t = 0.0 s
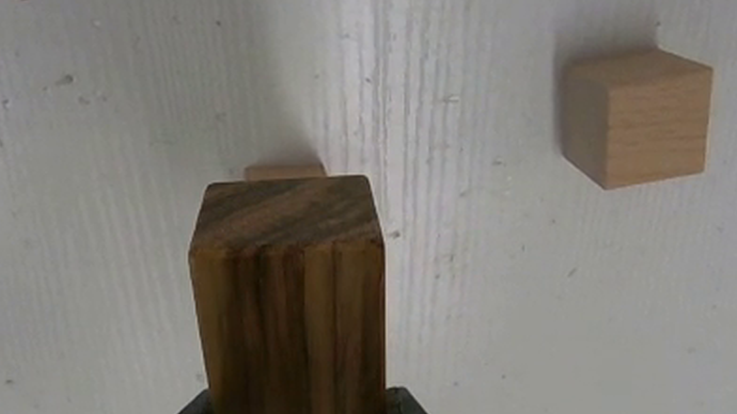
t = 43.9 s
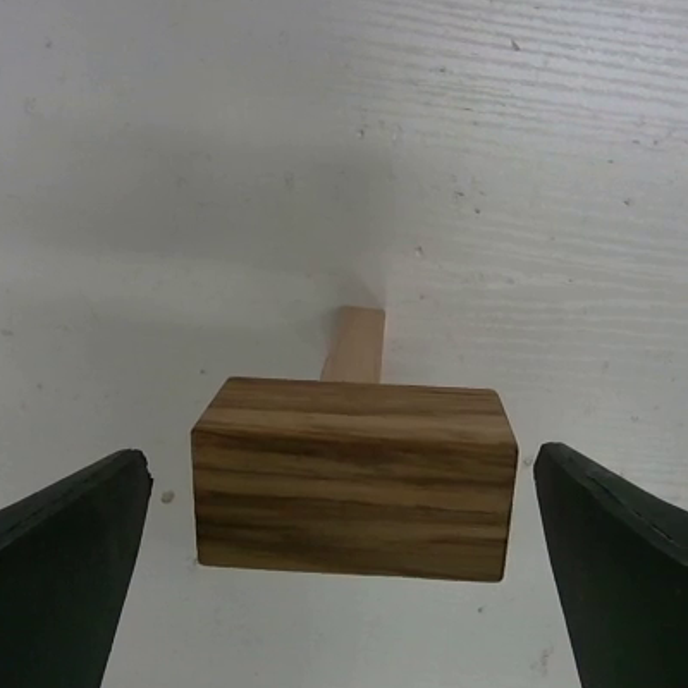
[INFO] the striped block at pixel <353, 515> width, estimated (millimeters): 38
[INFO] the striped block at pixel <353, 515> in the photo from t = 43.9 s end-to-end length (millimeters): 59
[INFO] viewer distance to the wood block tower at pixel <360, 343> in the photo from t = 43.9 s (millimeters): 201
